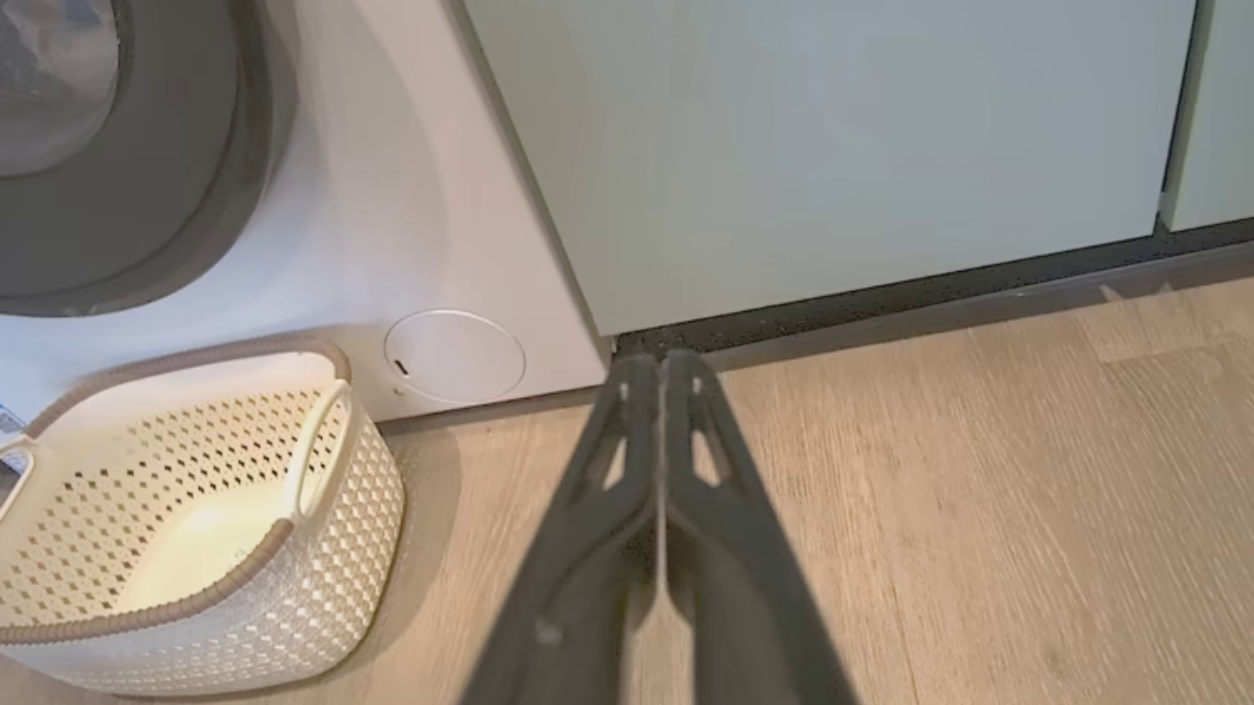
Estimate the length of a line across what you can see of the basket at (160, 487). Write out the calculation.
Physical size ≈ 25.2 cm
Opposite edges: (151, 364), (176, 694)
Apparent size = √((176 − 151)² + (694 − 364)²) = 331 px
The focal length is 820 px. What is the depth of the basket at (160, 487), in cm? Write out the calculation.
Distance from the camera = focal length × physical size / apparent size = 820 × 25.2 / 331 = 62.4 cm
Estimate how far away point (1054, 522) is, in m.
0.53
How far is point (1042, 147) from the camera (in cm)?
53.0
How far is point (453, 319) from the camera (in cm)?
62.2
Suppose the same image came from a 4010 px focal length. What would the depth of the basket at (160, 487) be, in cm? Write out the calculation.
Distance from the camera = focal length × physical size / apparent size = 4010 × 25.2 / 331 = 305.3 cm
